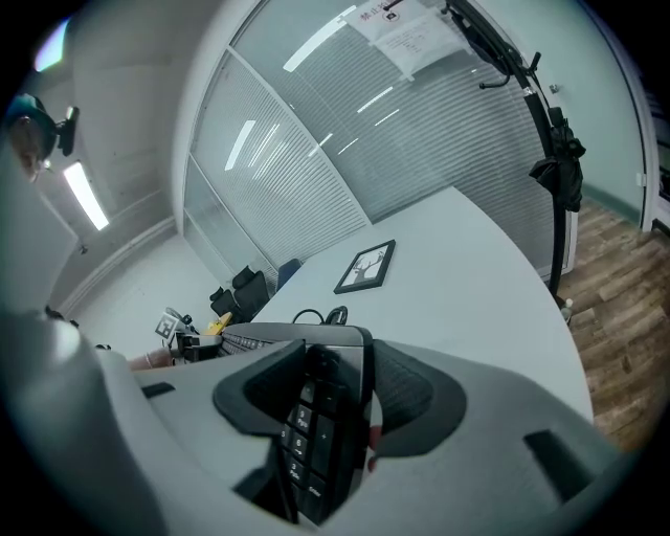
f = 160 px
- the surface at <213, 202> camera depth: 1382 mm
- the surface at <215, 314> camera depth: 2694 mm
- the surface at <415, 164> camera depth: 592 mm
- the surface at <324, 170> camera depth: 772 mm
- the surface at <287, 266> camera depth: 1221 mm
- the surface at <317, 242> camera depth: 1093 mm
